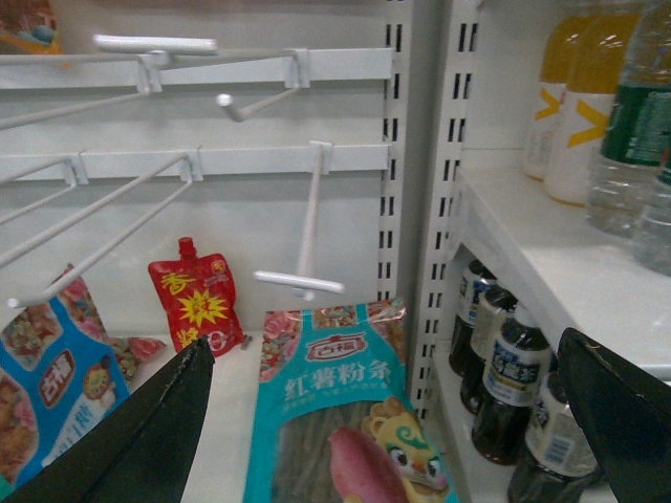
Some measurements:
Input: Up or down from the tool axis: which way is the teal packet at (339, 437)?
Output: Down.
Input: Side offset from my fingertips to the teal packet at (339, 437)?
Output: 1.3 cm left.
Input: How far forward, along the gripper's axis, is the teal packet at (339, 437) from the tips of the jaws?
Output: 18.9 cm.
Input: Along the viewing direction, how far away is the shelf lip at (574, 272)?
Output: 30.4 cm.
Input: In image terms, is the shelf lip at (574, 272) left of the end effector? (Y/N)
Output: N.
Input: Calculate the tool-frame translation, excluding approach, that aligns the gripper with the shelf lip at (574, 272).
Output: 15.9 cm right / 9.2 cm down.
